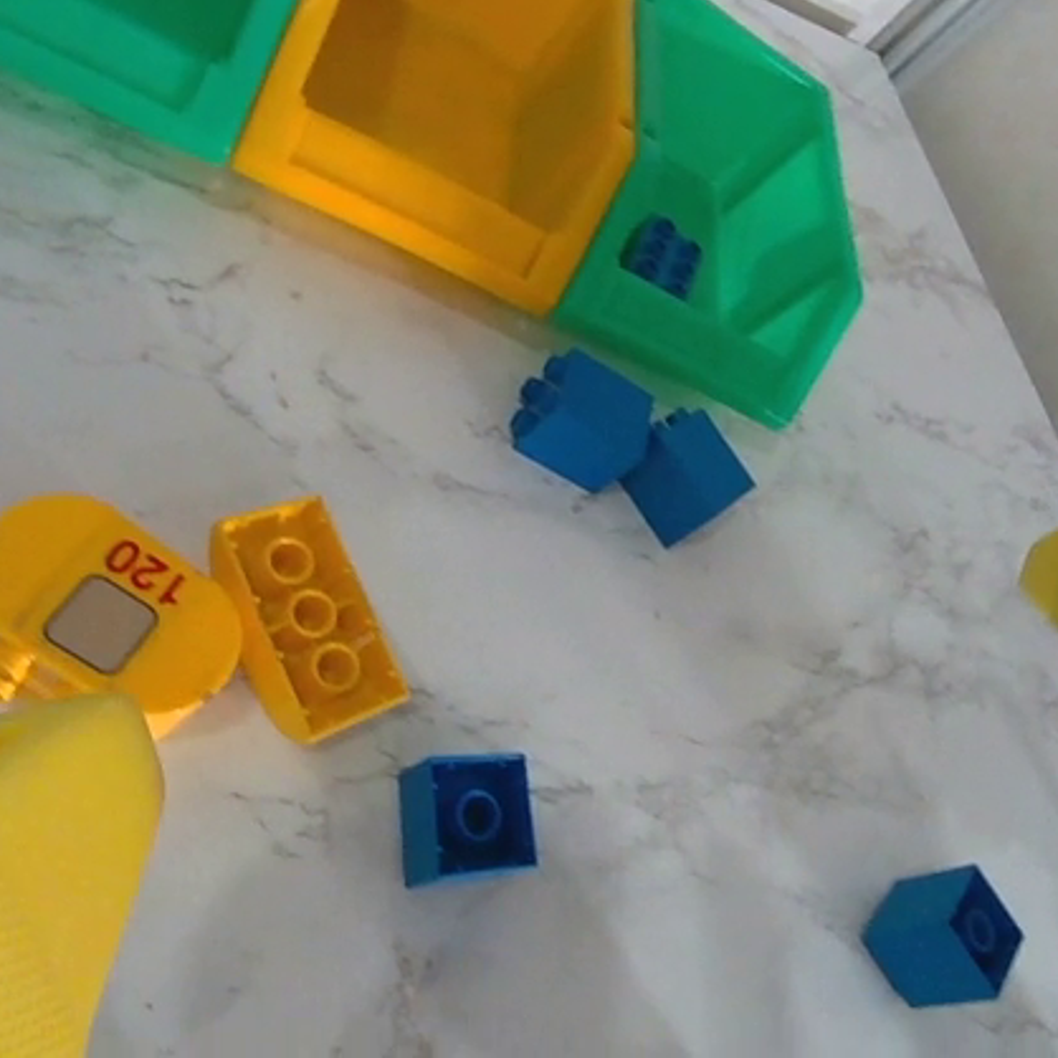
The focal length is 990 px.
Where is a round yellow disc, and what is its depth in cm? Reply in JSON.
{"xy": [97, 611], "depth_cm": 22.6}
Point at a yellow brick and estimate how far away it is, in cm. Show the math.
Pixel: (310, 616)
Endpoints: (250, 513), (350, 728)
Span in pixels = sqrt((350 - 250)^2 + (728 - 513)^2) = 237 px
True span: about 6.5 cm
Depth = focal length * true span / span in pixels = 990 * 6.5 / 237 = 27.2 cm
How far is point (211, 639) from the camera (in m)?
0.239
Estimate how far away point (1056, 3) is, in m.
0.737
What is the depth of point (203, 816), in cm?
24.9
